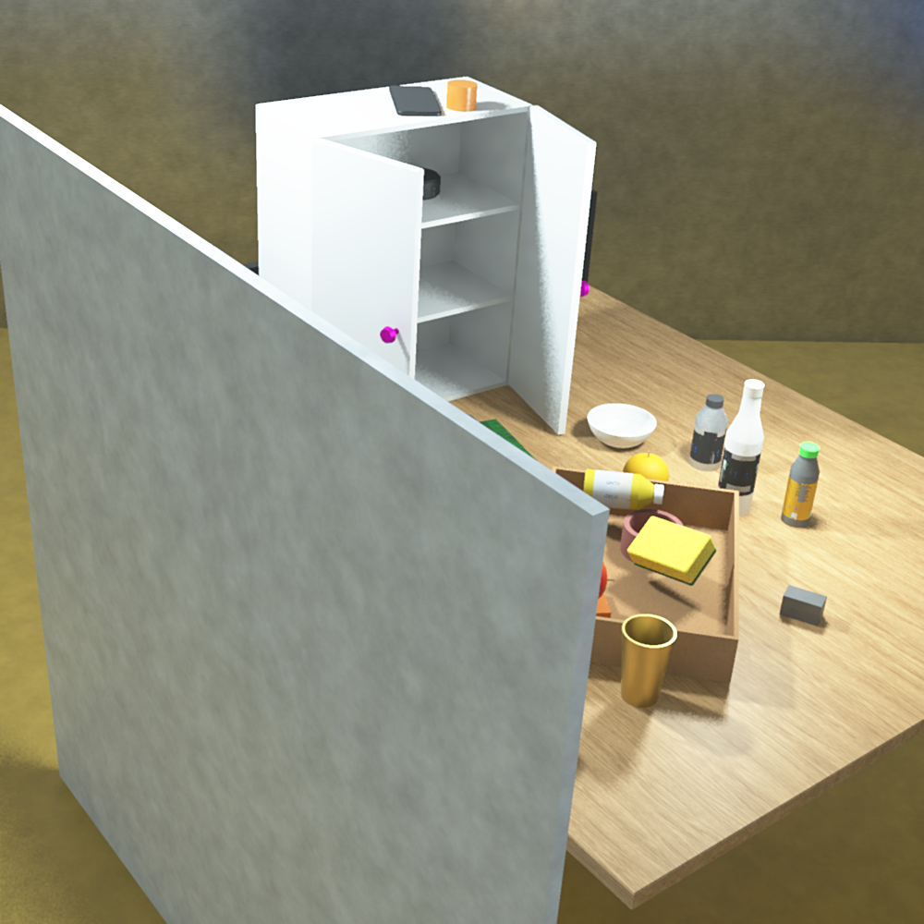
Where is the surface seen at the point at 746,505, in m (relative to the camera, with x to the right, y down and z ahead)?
(0.470, 0.073, 2.335)

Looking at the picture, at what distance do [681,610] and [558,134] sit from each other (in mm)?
826

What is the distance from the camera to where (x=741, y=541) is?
2.27m

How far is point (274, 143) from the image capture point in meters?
2.32

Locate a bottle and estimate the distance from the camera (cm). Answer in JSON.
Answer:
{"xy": [744, 448], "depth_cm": 227.5}

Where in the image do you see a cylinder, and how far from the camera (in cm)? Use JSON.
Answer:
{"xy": [461, 95], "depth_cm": 236.2}

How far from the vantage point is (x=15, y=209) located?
218.8 cm

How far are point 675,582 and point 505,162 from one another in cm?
84.5

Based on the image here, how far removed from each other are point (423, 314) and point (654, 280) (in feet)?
7.80

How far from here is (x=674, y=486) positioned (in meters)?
2.27

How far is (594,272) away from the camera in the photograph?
4718 millimetres

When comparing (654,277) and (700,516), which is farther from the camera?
(654,277)

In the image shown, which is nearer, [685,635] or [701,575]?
[685,635]

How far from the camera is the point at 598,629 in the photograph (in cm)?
194.7

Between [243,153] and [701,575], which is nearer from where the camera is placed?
[701,575]

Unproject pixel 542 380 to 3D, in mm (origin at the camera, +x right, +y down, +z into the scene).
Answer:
(146, -148, 2559)

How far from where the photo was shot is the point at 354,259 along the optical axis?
7.363 ft

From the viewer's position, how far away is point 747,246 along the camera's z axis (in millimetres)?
4716

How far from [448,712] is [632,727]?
16.37 inches
